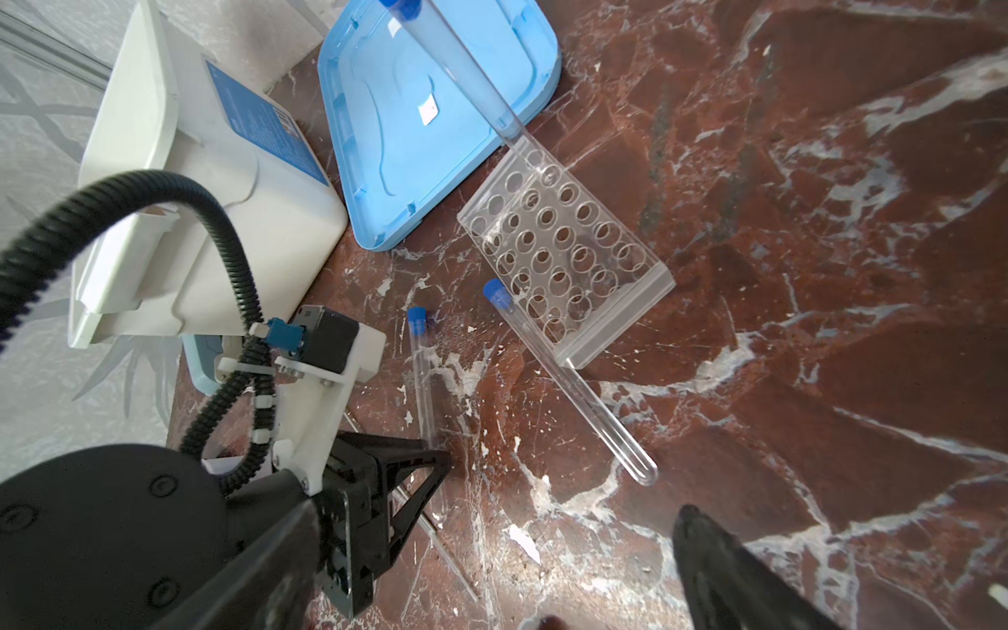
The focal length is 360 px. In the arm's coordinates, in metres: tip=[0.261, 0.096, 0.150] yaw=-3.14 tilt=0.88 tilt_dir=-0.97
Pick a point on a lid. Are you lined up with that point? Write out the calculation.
Lid: at (411, 136)
Where the gripper would land if lowered vertically: (620, 455)
Gap right in the picture ≈ -0.181 m
Gap up in the picture ≈ 0.273 m
Picture right, in the arm's axes = (cos(yaw), sin(yaw)) = (cos(-3.14), sin(-3.14)) = (-1.000, -0.002)
Picture up, in the arm's axes = (-sin(yaw), cos(yaw)) = (0.002, -1.000)
Move = gap right · picture right + gap up · picture up = -0.181 · (-1.000, -0.002) + 0.273 · (0.002, -1.000) = (0.182, -0.273) m
New position = tip + move = (0.261, 0.096) + (0.182, -0.273) = (0.443, -0.177) m
Length of the move = √(0.182² + (-0.273)²) = 0.328 m
Lined up (within 0.02 m)? 0.328 ≥ 0.02, so no
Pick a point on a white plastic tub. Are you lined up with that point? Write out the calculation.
White plastic tub: at (184, 121)
Where the gripper would land if lowered vertically: (620, 455)
Gap right in the picture ≈ -0.261 m
Gap up in the picture ≈ 0.223 m
Picture right, in the arm's axes = (cos(yaw), sin(yaw)) = (cos(-3.14), sin(-3.14)) = (-1.000, -0.002)
Picture up, in the arm's axes = (-sin(yaw), cos(yaw)) = (0.002, -1.000)
Move = gap right · picture right + gap up · picture up = -0.261 · (-1.000, -0.002) + 0.223 · (0.002, -1.000) = (0.261, -0.222) m
New position = tip + move = (0.261, 0.096) + (0.261, -0.222) = (0.522, -0.126) m
Length of the move = √(0.261² + (-0.222)²) = 0.343 m
Lined up (within 0.02 m)? 0.343 ≥ 0.02, so no
